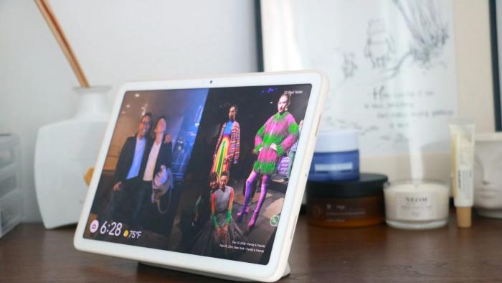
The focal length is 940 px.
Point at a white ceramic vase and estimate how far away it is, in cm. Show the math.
Location: (69, 158)
Endpoints: (46, 227), (93, 87)
Apparent size = √((93 − 46)² + (227 − 87)²) = 148 px
True size ≈ 18.5 cm
Distance = focal length × true size / apparent size = 940 × 18.5 / 148 = 117.5 cm
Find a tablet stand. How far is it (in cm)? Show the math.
Location: (211, 274)
Endpoints: (140, 261), (287, 274)
Apparent size = √((287 − 140)² + (274 − 261)²) = 148 px
True size ≈ 14.5 cm
Distance = focal length × true size / apparent size = 940 × 14.5 / 148 = 92.1 cm
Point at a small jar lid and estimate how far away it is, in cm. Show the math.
Location: (349, 187)
Endpoints: (307, 191), (386, 181)
Apparent size = √((386 − 307)² + (191 − 181)²) = 80 px
True size ≈ 9.4 cm
Distance = focal length × true size / apparent size = 940 × 9.4 / 80 = 110.5 cm
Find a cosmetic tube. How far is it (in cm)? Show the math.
Location: (462, 169)
Endpoints: (461, 118), (464, 226)
Apparent size = √((464 − 461)² + (226 − 118)²) = 108 px
True size ≈ 12.4 cm
Distance = focal length × true size / apparent size = 940 × 12.4 / 108 = 107.9 cm
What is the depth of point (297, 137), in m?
0.905
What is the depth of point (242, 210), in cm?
90.7
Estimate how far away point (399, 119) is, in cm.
119.9
